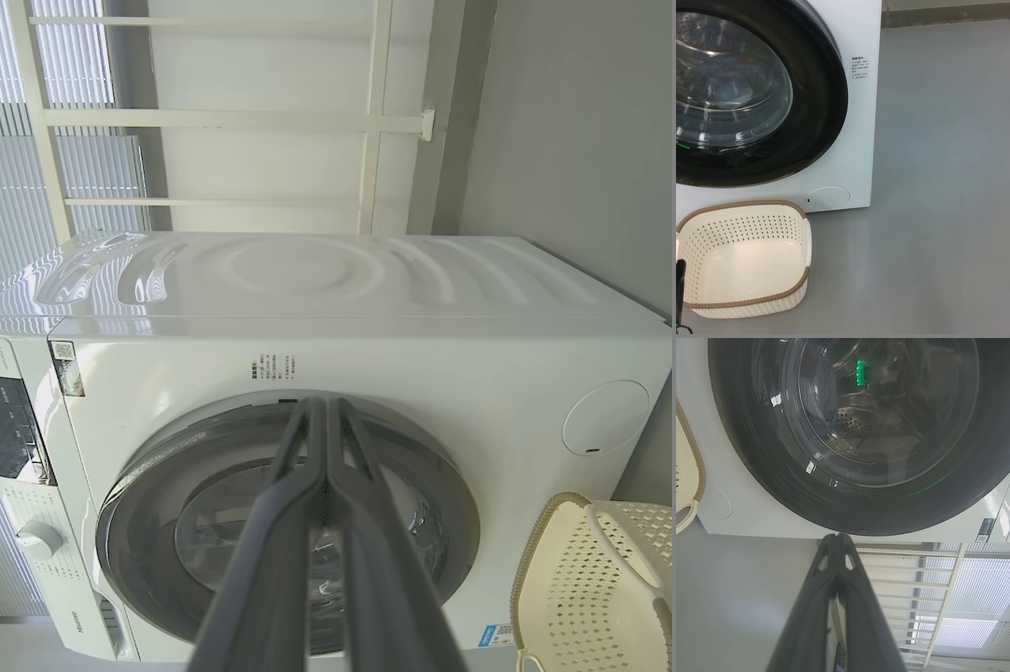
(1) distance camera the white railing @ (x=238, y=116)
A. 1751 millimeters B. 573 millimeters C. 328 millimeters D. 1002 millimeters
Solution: D
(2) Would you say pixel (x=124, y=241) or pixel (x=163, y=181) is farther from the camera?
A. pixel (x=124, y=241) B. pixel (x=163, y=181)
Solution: B
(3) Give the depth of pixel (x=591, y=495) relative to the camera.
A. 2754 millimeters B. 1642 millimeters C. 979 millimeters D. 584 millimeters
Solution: D
